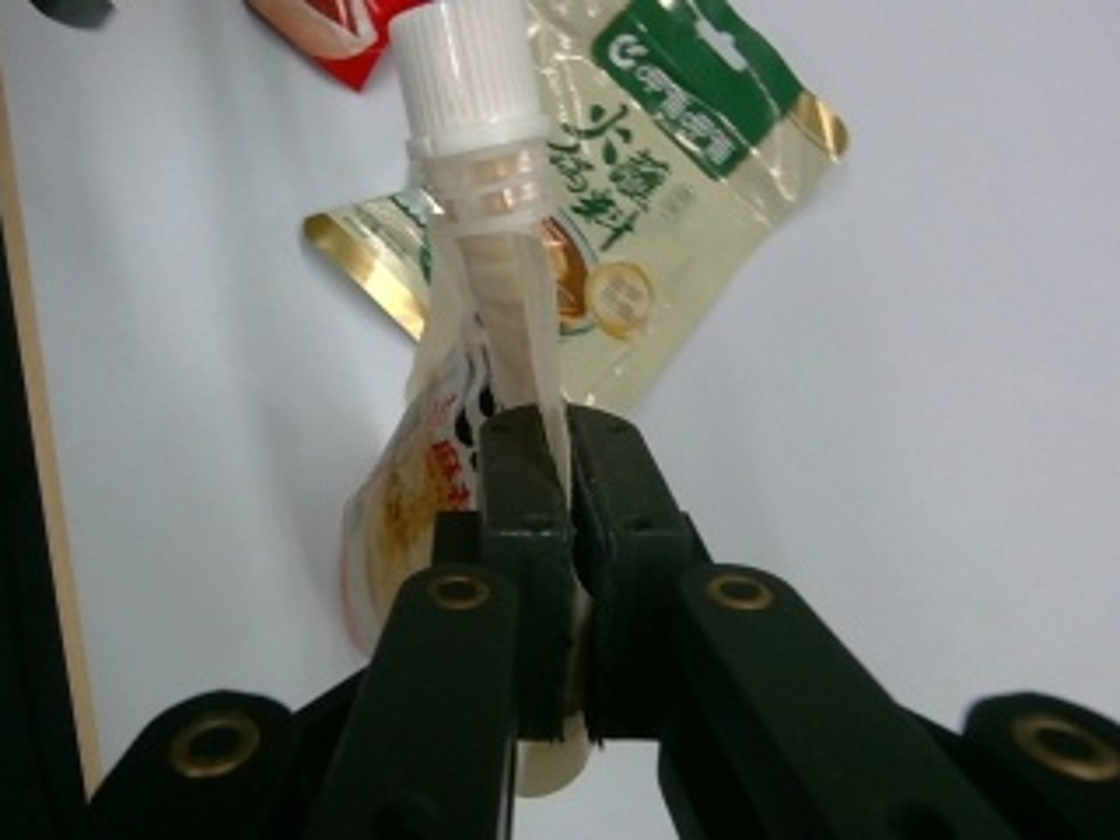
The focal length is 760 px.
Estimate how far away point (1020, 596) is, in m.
0.29
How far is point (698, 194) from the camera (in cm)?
29.3
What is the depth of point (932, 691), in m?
0.28
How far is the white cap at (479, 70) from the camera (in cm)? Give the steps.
True size ≈ 1.6 cm
Opposite edges: (403, 84), (531, 62)
Size in pixels = √((531 − 403)² + (84 − 62)²) = 130 px
Distance from the camera = focal length × true size ÷ size in pixels = 760 × 1.6 ÷ 130 = 9.4 cm
